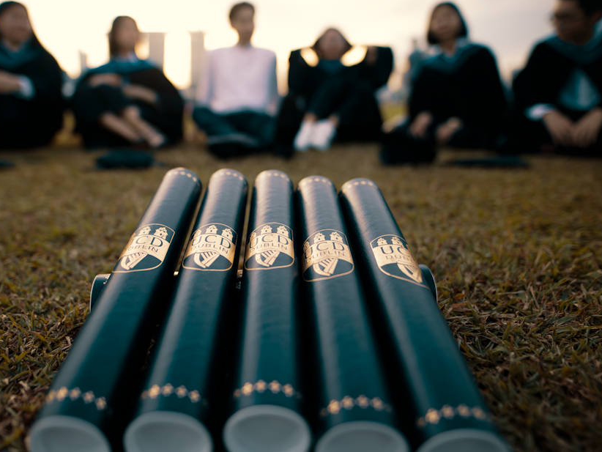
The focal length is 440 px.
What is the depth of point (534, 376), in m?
0.741
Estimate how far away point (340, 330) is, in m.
0.674
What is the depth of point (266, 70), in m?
2.725
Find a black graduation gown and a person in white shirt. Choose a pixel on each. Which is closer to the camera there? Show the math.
Black graduation gown: at (12, 107), depth ≈ 227.1 cm
Person in white shirt: at (238, 93), depth ≈ 270.2 cm
Depths: 227.1 < 270.2
Closer to the camera: black graduation gown
